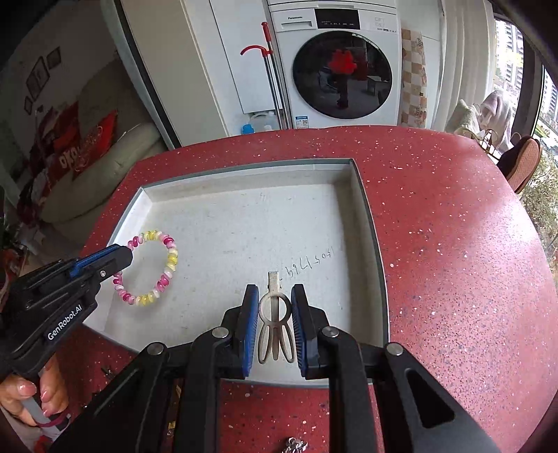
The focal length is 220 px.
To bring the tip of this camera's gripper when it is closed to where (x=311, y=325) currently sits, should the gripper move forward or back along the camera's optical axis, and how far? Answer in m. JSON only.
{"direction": "back", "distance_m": 0.046}

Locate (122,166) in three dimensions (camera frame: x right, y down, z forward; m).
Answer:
(-0.604, -0.285, 0.670)

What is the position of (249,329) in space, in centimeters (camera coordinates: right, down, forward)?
(-1.0, 3.8, 8.3)

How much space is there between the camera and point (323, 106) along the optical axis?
94.5 centimetres

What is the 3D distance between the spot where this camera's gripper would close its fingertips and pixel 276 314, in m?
0.01

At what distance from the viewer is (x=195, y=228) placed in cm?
24.1

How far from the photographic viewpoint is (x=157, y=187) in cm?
27.2

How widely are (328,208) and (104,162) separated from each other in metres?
0.98

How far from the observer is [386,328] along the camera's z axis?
113mm

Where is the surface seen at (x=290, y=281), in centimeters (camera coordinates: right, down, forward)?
(1.5, 3.7, 18.1)

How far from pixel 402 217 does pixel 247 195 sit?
181mm

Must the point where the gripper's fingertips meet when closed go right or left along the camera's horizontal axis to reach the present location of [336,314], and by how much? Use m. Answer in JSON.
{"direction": "right", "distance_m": 0.049}

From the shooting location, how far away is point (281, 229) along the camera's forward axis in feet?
0.70

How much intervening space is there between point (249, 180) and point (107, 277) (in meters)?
0.19

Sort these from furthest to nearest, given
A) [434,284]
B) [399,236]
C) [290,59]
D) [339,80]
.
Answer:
[339,80]
[290,59]
[399,236]
[434,284]

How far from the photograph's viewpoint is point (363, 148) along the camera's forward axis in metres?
0.28

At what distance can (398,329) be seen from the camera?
0.461ft

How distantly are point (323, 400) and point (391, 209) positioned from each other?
0.645 ft

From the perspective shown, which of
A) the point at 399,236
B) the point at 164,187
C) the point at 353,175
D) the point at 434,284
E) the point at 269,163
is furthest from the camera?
the point at 164,187

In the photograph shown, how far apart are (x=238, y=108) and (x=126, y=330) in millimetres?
1163

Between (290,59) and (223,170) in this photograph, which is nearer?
(223,170)

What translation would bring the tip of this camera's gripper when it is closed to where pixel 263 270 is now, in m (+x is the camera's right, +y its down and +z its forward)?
(-0.010, -0.007, 0.063)

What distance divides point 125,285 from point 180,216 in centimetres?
11.6

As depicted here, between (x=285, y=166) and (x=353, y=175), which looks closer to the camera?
(x=353, y=175)

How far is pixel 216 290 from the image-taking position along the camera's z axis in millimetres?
189

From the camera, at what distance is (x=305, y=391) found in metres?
0.13
